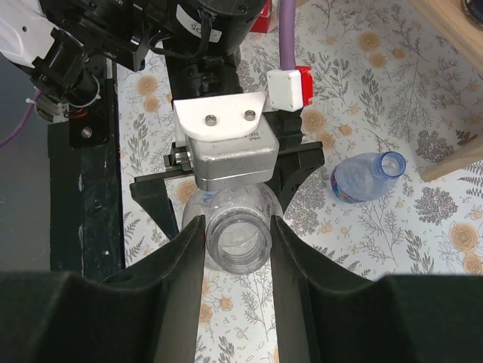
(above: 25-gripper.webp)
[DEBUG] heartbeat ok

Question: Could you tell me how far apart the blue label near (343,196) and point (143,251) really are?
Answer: The distance is about 31.9 centimeters.

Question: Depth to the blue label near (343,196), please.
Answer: I'd estimate 42.1 centimeters.

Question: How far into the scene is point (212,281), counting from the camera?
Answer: Point (212,281) sits about 45.4 centimeters away.

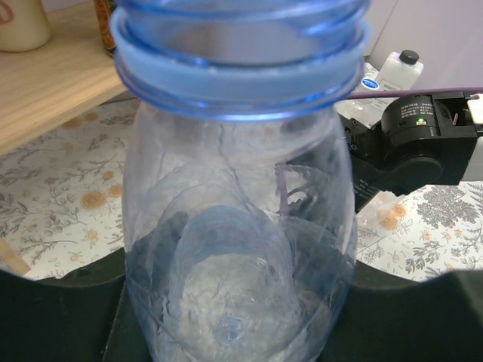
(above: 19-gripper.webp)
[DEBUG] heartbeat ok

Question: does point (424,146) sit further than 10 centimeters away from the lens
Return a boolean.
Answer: true

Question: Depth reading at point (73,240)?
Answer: Estimated at 45.2 centimeters.

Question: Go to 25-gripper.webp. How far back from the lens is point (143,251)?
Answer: The camera is 47.1 centimeters from point (143,251).

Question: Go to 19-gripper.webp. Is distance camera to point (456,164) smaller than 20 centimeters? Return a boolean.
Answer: false

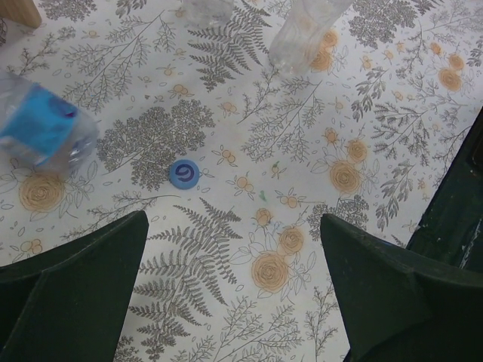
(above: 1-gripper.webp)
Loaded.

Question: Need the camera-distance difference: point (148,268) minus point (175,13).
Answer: Something like -8.9 centimeters.

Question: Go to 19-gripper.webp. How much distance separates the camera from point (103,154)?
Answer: Somewhere near 56.0 centimeters.

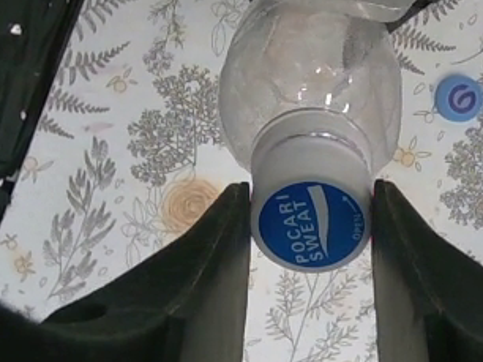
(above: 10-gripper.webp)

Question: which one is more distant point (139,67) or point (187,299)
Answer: Point (139,67) lies farther out.

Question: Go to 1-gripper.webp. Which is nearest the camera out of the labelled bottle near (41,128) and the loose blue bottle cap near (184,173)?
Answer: I'd say the labelled bottle.

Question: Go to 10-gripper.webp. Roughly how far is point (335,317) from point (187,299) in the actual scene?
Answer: Around 36.2 centimeters.

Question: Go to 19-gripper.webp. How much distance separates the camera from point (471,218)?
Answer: The camera is 59.6 centimeters from point (471,218).

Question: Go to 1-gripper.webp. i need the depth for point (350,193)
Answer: The depth is 35.2 centimeters.

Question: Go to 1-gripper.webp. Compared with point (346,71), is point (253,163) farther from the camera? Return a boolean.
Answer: false

